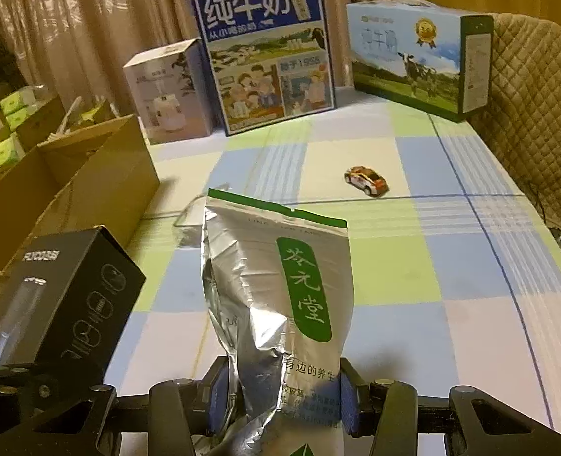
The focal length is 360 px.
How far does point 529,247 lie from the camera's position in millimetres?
349

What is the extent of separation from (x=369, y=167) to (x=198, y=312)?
1.043ft

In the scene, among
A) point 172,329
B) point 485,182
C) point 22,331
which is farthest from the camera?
point 485,182

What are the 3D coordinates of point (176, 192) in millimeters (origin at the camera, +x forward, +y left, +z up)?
(555, 160, 57)

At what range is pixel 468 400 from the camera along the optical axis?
72 millimetres

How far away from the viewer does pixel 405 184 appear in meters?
0.475

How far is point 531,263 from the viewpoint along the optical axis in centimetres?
33.1

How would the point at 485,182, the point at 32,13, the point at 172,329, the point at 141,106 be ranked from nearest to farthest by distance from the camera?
1. the point at 172,329
2. the point at 485,182
3. the point at 141,106
4. the point at 32,13

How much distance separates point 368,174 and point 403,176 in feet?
0.205

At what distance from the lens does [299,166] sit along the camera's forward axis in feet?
1.807

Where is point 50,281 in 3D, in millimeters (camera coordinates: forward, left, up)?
(155, 113, -23)

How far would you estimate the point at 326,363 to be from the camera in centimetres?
11.7

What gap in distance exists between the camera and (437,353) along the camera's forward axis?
0.276m

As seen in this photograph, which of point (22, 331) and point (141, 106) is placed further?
point (141, 106)

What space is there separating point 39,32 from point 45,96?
56.1 centimetres

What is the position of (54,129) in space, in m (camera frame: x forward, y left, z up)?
(1.290, 0.924, 0.440)

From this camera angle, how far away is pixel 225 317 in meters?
0.132

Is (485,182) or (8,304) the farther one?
(485,182)

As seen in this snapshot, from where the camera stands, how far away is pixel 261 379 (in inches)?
4.33

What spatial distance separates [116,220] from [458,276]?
40.8cm

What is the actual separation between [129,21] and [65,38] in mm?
392

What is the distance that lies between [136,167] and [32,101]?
1282 millimetres
